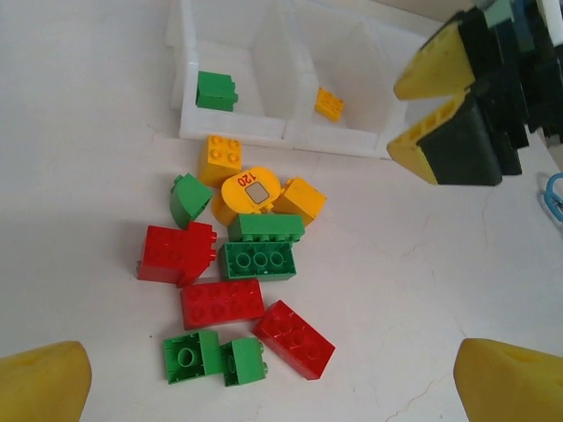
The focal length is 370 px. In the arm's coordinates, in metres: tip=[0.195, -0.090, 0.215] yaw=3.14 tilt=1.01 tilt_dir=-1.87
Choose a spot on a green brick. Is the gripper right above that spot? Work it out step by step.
Green brick: at (216, 91)
Where the gripper would land: (152, 398)
Offset right in the picture ≈ 0.021 m
Offset up in the picture ≈ 0.278 m
Picture right, in the arm's axes = (cos(yaw), sin(yaw)) = (cos(3.14), sin(3.14)) = (-1.000, 0.002)
Picture up, in the arm's axes = (-sin(yaw), cos(yaw)) = (-0.002, -1.000)
Move = offset right * picture right + offset up * picture up = 0.021 * (-1.000, 0.002) + 0.278 * (-0.002, -1.000) = (-0.022, -0.278) m
New position = tip + move = (0.195, -0.090) + (-0.022, -0.278) = (0.173, -0.368) m
Distance to move = sqrt((-0.022)^2 + (-0.278)^2) = 0.279 m
Lined up (within 0.02 m)? 0.279 >= 0.02, so no
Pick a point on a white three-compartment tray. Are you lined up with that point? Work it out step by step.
White three-compartment tray: at (246, 136)
Where the gripper would land: (152, 398)
Offset right in the picture ≈ 0.055 m
Offset up in the picture ≈ 0.233 m
Picture right, in the arm's axes = (cos(yaw), sin(yaw)) = (cos(3.14), sin(3.14)) = (-1.000, 0.002)
Picture up, in the arm's axes = (-sin(yaw), cos(yaw)) = (-0.002, -1.000)
Move = offset right * picture right + offset up * picture up = 0.055 * (-1.000, 0.002) + 0.233 * (-0.002, -1.000) = (-0.055, -0.233) m
New position = tip + move = (0.195, -0.090) + (-0.055, -0.233) = (0.140, -0.323) m
Distance to move = sqrt((-0.055)^2 + (-0.233)^2) = 0.239 m
Lined up (within 0.02 m)? 0.239 >= 0.02, so no
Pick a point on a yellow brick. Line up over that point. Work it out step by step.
Yellow brick: at (329, 103)
Where the gripper would land: (152, 398)
Offset right in the picture ≈ 0.168 m
Offset up in the picture ≈ 0.336 m
Picture right, in the arm's axes = (cos(yaw), sin(yaw)) = (cos(3.14), sin(3.14)) = (-1.000, 0.002)
Picture up, in the arm's axes = (-sin(yaw), cos(yaw)) = (-0.002, -1.000)
Move = offset right * picture right + offset up * picture up = 0.168 * (-1.000, 0.002) + 0.336 * (-0.002, -1.000) = (-0.169, -0.336) m
New position = tip + move = (0.195, -0.090) + (-0.169, -0.336) = (0.026, -0.426) m
Distance to move = sqrt((-0.169)^2 + (-0.336)^2) = 0.376 m
Already lined up (within 0.02 m)? 0.376 >= 0.02, so no
